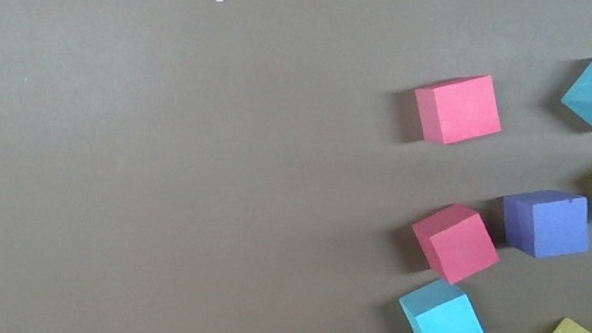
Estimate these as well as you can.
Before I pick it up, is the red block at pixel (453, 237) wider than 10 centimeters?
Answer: no
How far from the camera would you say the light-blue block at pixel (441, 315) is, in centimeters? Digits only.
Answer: 58.0
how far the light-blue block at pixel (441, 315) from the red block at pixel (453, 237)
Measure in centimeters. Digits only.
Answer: 8.9
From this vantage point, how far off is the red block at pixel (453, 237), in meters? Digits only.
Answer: 0.565
